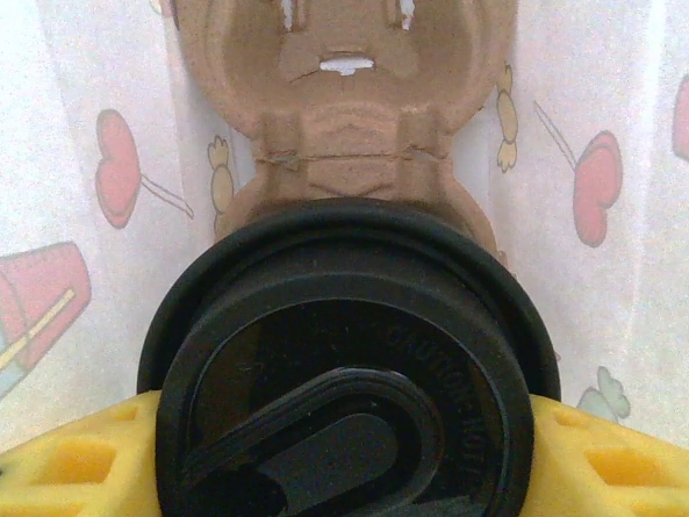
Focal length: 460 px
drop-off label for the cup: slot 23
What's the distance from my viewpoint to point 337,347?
around 77 mm
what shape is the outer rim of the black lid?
round, like a circle
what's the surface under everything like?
it's a pale cloth or cover printed with cartoony pictures, including red hearts on sticks.
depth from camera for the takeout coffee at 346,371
around 75 mm
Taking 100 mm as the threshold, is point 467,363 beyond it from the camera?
no
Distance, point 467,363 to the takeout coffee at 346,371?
around 20 mm
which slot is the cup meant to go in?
the cup should go in slot 23.
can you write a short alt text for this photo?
a yellow gripper around a black-lidded cup, with a brown molded cardboard holder behind it.
